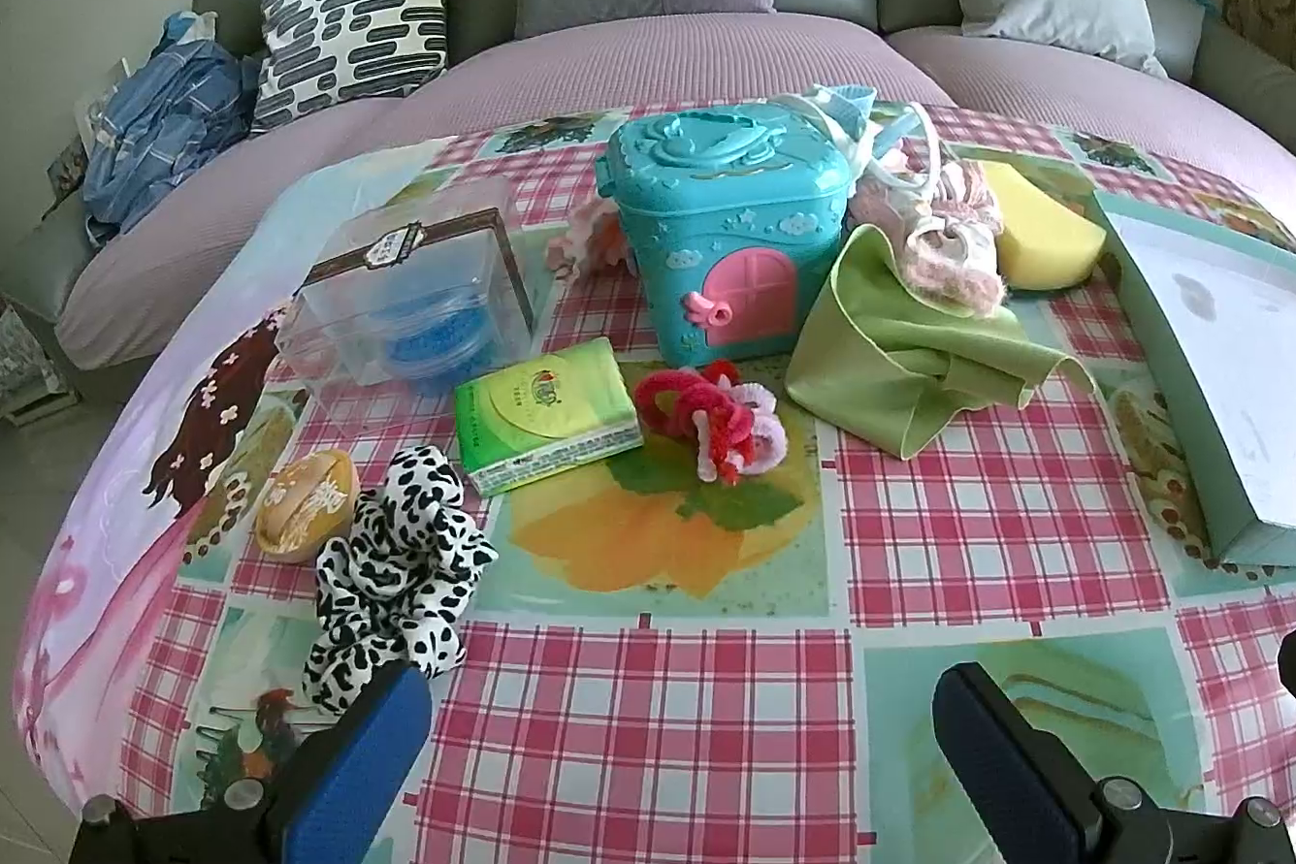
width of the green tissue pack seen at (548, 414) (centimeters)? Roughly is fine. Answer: 6
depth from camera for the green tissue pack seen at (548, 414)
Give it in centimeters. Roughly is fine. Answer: 20
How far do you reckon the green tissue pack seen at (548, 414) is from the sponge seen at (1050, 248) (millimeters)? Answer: 240
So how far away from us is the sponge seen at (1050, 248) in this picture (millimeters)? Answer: 225
